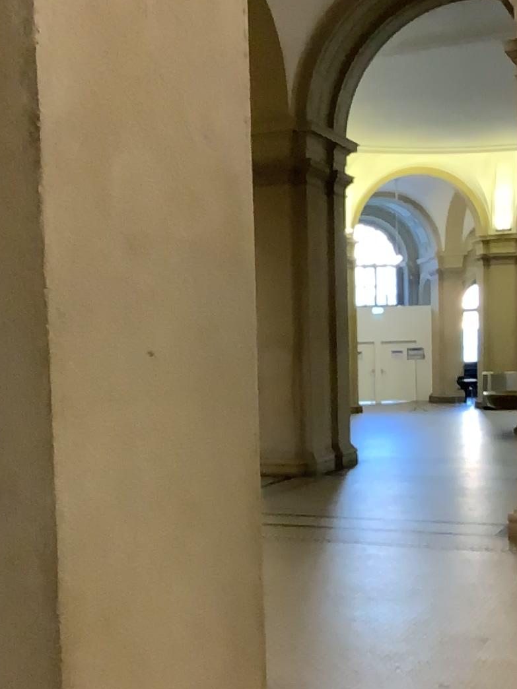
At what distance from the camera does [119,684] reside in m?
1.49

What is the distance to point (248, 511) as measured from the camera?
73.3 inches

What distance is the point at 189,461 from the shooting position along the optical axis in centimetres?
169

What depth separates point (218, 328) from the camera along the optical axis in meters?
1.77

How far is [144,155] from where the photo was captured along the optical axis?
5.23ft

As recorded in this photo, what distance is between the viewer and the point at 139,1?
1.60 m

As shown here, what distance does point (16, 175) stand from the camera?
1.36 meters

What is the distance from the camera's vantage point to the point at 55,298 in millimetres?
1362

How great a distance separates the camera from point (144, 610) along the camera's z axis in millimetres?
1555
